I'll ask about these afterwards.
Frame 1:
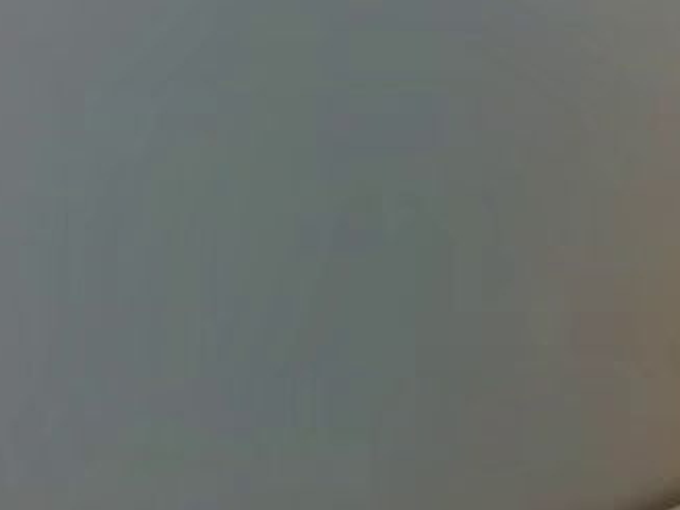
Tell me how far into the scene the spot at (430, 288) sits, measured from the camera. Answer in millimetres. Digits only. 340
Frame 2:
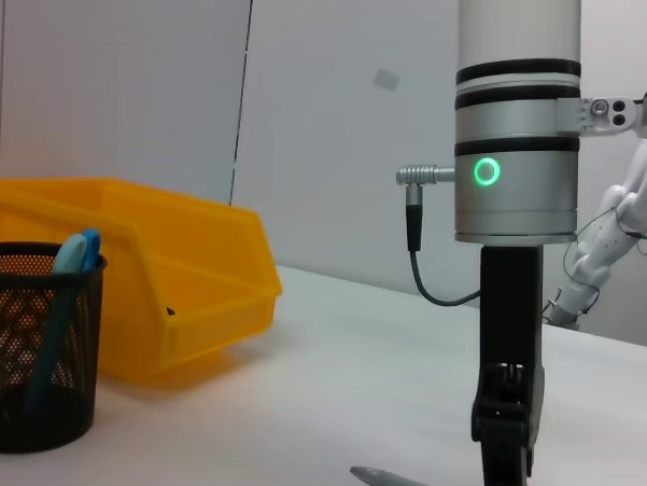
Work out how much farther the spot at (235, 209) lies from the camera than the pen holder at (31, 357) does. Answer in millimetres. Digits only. 199
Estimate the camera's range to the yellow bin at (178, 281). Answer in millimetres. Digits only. 588
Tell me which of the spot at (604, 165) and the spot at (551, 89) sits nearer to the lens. spot at (551, 89)
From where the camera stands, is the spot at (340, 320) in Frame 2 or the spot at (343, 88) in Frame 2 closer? spot at (340, 320) in Frame 2
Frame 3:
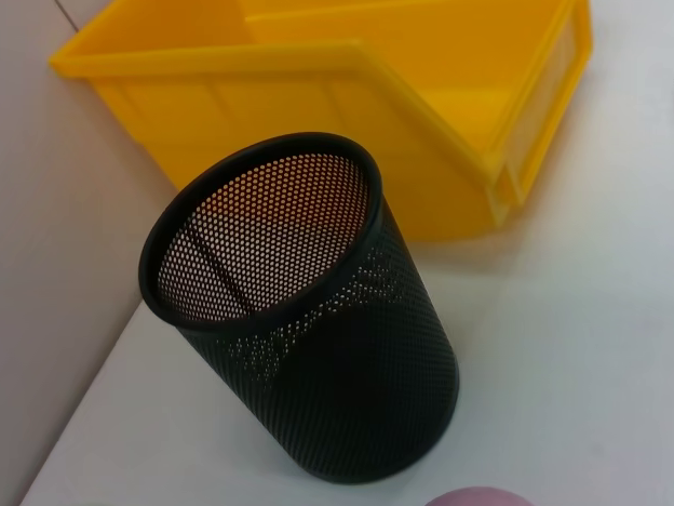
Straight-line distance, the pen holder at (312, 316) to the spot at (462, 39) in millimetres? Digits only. 230
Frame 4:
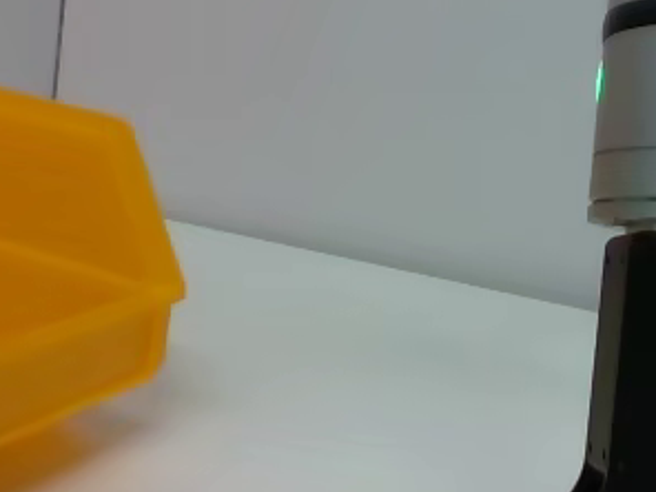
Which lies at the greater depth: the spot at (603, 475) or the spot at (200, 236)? spot at (200, 236)
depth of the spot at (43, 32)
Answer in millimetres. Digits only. 866
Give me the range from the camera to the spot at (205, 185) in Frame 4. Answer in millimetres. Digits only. 879
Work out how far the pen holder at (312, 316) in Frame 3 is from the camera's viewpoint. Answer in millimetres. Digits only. 183
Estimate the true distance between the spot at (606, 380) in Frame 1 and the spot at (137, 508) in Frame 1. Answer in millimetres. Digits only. 161
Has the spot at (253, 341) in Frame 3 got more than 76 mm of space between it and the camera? Yep
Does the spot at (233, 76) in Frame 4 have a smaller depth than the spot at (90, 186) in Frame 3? Nope
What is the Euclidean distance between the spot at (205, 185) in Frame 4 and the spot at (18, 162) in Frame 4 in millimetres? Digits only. 343
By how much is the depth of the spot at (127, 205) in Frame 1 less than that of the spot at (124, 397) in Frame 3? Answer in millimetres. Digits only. 52
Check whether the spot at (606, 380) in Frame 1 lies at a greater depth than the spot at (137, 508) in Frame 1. Yep
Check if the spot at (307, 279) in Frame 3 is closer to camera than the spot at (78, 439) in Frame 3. Yep
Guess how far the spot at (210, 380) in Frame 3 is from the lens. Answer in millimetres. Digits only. 313
